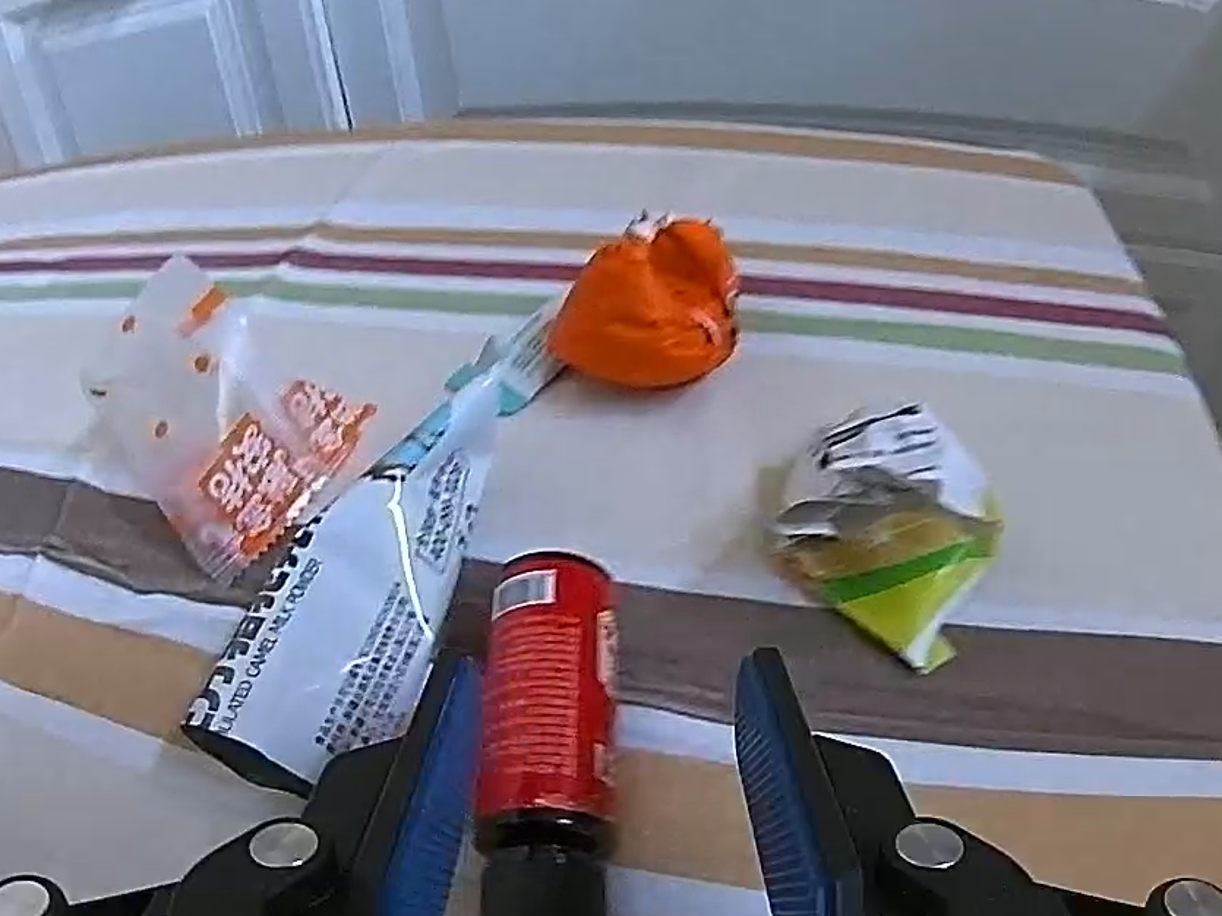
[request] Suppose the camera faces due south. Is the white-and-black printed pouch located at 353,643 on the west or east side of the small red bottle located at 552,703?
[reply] East.
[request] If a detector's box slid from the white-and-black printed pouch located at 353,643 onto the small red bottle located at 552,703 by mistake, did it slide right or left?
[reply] Right.
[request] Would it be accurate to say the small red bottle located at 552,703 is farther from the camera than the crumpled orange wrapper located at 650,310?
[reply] No.
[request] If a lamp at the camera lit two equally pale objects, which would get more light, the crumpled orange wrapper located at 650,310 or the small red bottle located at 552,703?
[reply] The small red bottle.
